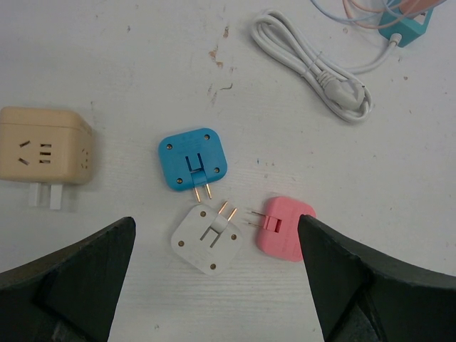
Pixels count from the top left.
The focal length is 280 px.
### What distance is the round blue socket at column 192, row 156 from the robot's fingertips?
about 14.3 centimeters

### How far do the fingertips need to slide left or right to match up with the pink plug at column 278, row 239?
right: 5.7 centimeters

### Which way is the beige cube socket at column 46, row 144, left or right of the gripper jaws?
left

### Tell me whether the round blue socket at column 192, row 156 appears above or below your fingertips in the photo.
above

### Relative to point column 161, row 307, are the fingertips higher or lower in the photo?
higher

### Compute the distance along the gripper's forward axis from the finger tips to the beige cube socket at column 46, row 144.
about 7.9 centimeters

